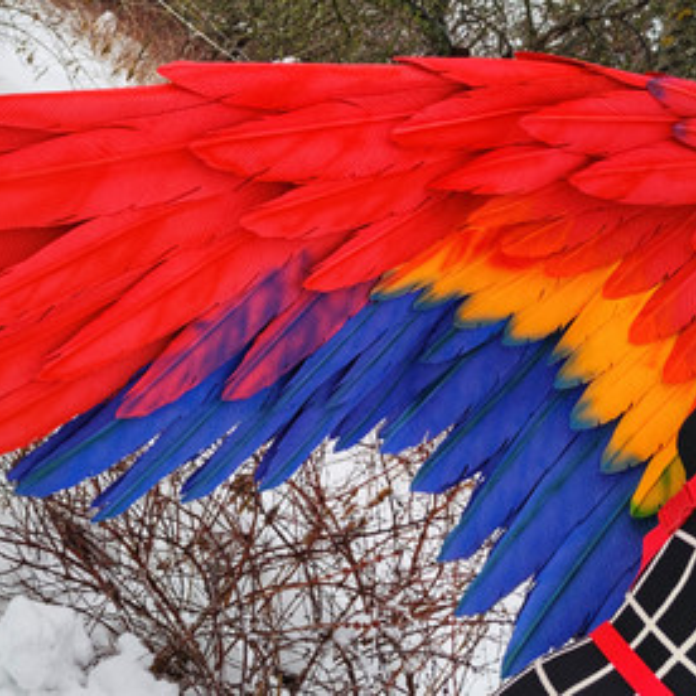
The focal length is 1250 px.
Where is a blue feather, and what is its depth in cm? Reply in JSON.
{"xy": [576, 578], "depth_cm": 97.8}
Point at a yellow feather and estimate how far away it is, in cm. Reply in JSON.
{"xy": [556, 303], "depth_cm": 93.9}
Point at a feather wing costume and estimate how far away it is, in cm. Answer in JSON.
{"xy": [283, 288], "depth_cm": 89.6}
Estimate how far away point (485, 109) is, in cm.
92.4
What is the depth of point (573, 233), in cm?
92.9
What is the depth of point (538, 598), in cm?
98.5
